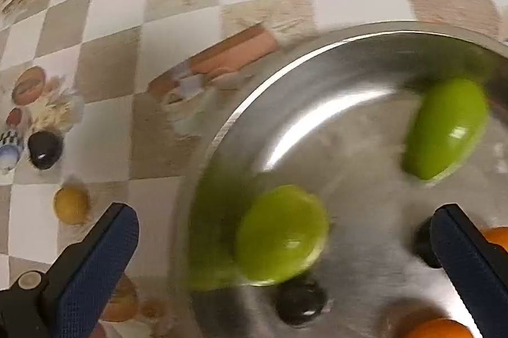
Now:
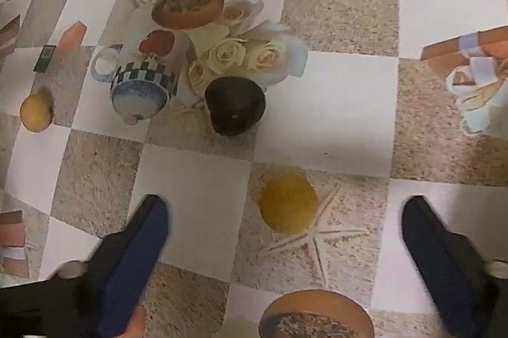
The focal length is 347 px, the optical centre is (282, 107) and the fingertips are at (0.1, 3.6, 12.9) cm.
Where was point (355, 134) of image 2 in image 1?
[108, 154]
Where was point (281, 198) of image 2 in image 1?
[64, 206]
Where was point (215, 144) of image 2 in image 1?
[42, 177]
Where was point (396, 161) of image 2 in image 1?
[132, 167]
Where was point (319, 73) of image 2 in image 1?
[90, 117]
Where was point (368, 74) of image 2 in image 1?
[116, 111]
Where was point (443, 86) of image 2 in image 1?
[160, 107]
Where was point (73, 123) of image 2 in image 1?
out of view
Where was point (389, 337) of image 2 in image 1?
[146, 296]
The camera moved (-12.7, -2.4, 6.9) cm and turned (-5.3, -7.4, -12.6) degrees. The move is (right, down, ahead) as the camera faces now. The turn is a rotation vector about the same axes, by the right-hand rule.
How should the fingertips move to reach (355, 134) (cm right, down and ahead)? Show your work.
Same point in image 1: (108, 154)
Lens distortion: too large to triangulate
Depth by eye ≈ 16.1 cm
Right of the camera = (x - centre x) * depth / focal length = (355 - 282) * 16.1 / 347 = 3.4 cm
Down from the camera = (y - centre y) * depth / focal length = (134 - 107) * 16.1 / 347 = 1.3 cm
From the fingertips = (right, down, depth) - fingertips = (3.4, 1.3, 16.1) - (0.1, 3.6, 12.9) = (3.3, -2.3, 3.2) cm
Is that point where the fingertips would close? no
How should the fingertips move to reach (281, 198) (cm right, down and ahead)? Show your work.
Same point in image 1: (64, 206)
Lens distortion: too large to triangulate
Depth by eye ≈ 13.9 cm
Right of the camera = (x - centre x) * depth / focal length = (281 - 282) * 13.9 / 347 = 0.0 cm
Down from the camera = (y - centre y) * depth / focal length = (198 - 107) * 13.9 / 347 = 3.6 cm
From the fingertips = (right, down, depth) - fingertips = (0.0, 3.6, 13.9) - (0.1, 3.6, 12.9) = (-0.1, 0.0, 1.0) cm
Is that point where the fingertips would close? maybe
